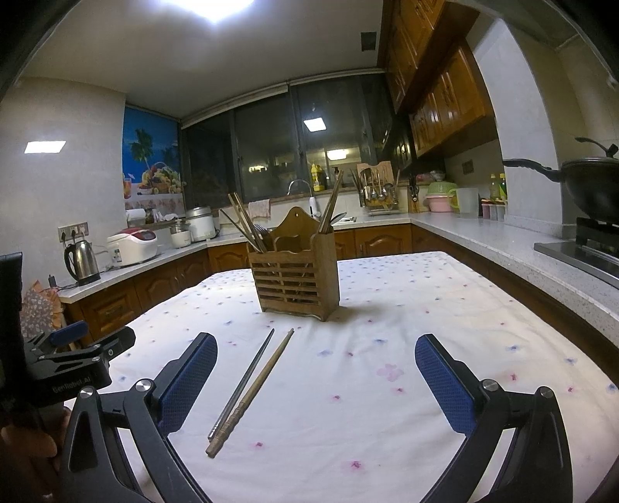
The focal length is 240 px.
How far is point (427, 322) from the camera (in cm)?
30.6
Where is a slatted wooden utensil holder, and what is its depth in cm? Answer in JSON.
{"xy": [295, 278], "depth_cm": 38.0}
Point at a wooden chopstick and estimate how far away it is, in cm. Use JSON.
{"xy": [224, 432], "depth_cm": 16.8}
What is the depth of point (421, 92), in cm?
117.9
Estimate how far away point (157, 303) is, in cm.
111.3
